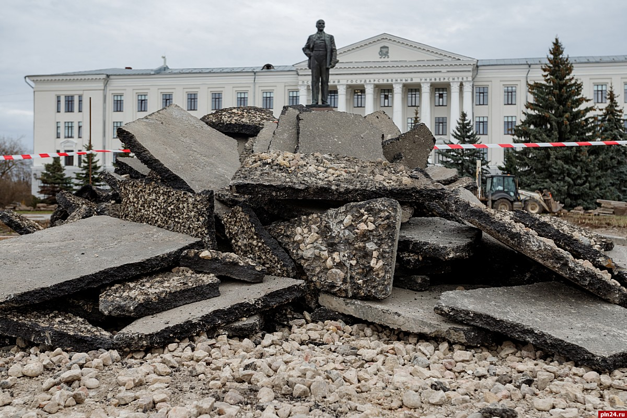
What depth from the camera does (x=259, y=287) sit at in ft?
11.7

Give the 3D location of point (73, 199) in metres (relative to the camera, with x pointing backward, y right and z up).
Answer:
(-5.92, -2.71, 0.10)

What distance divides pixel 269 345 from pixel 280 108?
138 feet

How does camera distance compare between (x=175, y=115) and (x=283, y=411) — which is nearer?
(x=283, y=411)

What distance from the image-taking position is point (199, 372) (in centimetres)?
274

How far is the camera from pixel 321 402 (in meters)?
2.38

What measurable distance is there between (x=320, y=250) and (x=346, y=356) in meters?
0.90

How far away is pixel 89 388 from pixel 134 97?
158 feet

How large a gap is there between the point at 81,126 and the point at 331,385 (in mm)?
50366

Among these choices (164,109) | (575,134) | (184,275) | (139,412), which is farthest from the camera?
(575,134)

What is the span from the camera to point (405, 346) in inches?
127

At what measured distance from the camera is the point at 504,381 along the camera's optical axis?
263cm

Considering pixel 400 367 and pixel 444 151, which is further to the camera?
pixel 444 151

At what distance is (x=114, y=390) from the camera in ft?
8.31

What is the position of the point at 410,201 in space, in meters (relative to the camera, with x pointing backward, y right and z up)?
(-4.07, 0.76, 0.05)

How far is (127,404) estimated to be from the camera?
239 centimetres

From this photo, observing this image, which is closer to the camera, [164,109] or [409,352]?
[409,352]

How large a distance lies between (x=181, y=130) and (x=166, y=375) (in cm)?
321

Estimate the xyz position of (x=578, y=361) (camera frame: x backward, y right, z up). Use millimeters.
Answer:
(-2775, 1408, -811)

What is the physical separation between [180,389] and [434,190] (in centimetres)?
223

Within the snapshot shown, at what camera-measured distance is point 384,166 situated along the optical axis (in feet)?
14.5

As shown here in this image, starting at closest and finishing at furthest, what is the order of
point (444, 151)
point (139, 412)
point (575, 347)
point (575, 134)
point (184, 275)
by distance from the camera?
1. point (139, 412)
2. point (575, 347)
3. point (184, 275)
4. point (575, 134)
5. point (444, 151)

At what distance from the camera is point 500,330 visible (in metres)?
3.05
